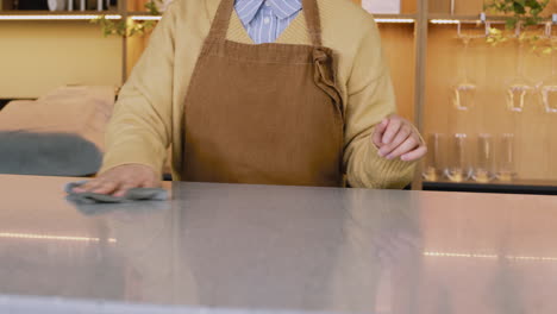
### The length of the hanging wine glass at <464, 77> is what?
Roughly 0.21 m

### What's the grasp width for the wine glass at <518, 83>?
Roughly 0.07 m

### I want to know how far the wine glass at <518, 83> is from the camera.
Roughly 2.78 m

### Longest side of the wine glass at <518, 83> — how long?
Roughly 0.19 m

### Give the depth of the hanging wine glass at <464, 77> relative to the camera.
Roughly 2.87 m

